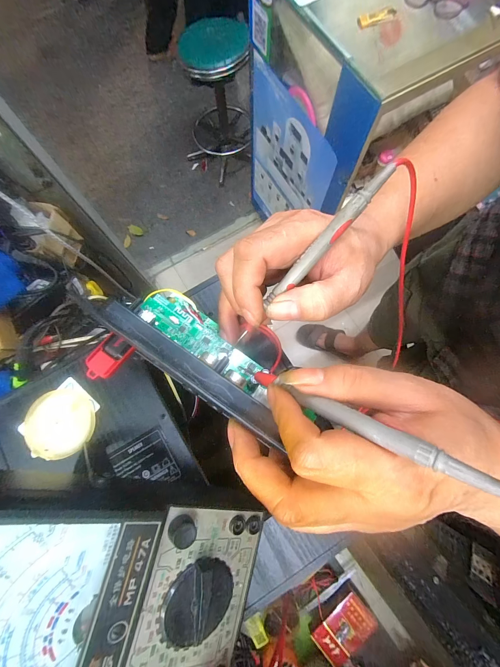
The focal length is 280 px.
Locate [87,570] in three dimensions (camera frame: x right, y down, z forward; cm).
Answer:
(-8.0, 11.8, 13.1)

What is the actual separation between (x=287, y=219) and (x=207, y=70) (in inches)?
61.46

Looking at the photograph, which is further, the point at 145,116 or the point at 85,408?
the point at 145,116

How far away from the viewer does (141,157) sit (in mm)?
1921

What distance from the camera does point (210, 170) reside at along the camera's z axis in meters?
1.860

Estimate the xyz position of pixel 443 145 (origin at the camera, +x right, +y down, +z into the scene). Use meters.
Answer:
(0.178, -0.171, 0.262)

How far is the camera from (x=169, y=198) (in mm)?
1809

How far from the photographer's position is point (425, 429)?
5.17 inches

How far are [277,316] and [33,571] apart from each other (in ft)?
0.580

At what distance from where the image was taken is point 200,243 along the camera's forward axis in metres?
1.519

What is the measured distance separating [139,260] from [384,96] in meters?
1.417

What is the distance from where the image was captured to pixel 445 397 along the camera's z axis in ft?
0.481

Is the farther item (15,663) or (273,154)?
(273,154)

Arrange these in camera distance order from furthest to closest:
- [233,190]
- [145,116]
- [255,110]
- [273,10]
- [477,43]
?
1. [145,116]
2. [233,190]
3. [255,110]
4. [273,10]
5. [477,43]

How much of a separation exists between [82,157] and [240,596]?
251.5cm

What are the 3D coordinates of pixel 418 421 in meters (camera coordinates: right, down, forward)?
(0.085, 0.045, 0.138)

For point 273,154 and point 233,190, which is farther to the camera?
point 233,190

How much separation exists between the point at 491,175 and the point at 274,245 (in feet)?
0.875

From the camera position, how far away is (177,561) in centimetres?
15.6

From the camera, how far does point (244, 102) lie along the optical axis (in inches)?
69.31

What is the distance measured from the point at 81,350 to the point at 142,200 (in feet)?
5.211

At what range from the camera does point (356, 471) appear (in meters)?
0.118

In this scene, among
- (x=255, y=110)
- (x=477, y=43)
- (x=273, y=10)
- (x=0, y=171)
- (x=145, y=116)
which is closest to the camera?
(x=0, y=171)
